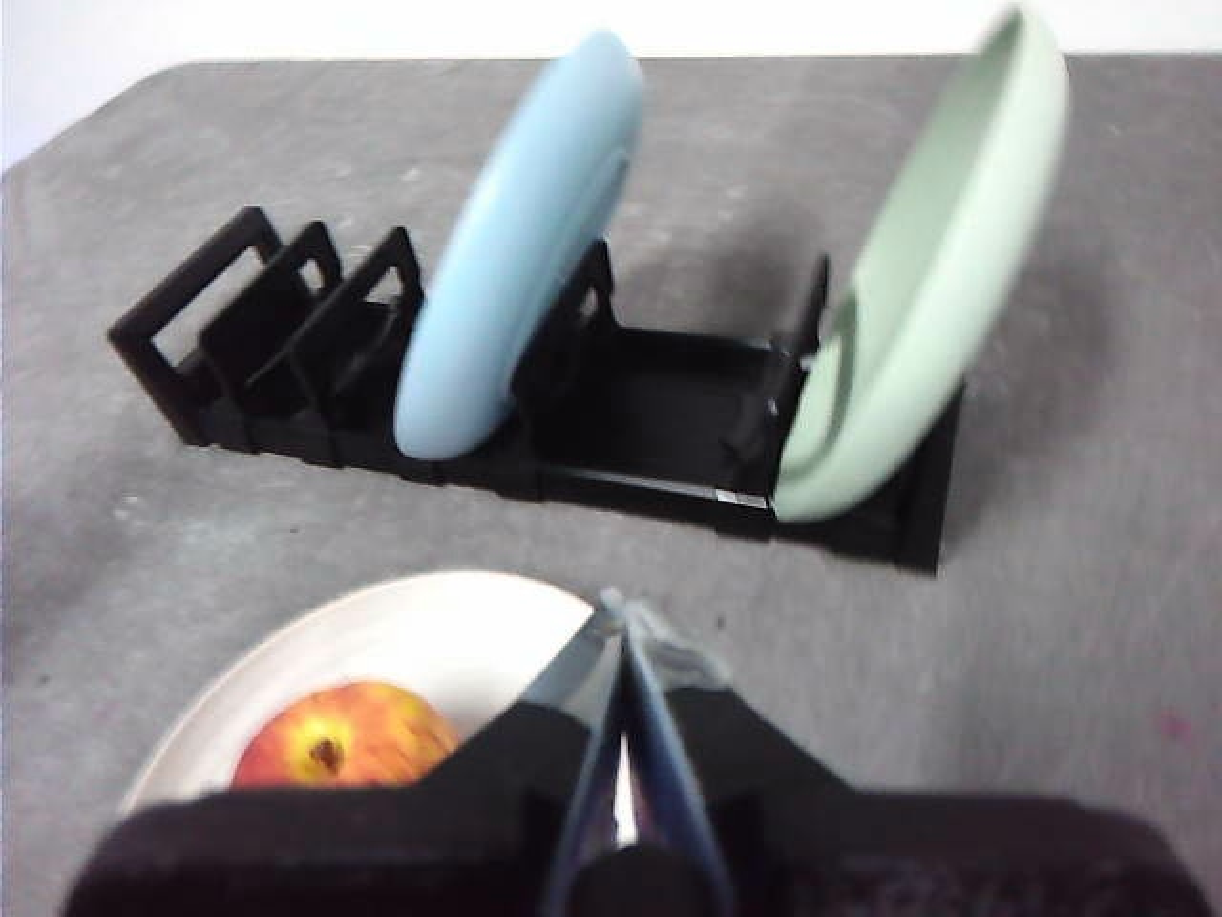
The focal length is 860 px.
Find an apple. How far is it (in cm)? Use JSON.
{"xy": [344, 740], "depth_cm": 26.6}
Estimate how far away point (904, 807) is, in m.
0.057
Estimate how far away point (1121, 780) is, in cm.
28.3
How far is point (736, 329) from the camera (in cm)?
47.4
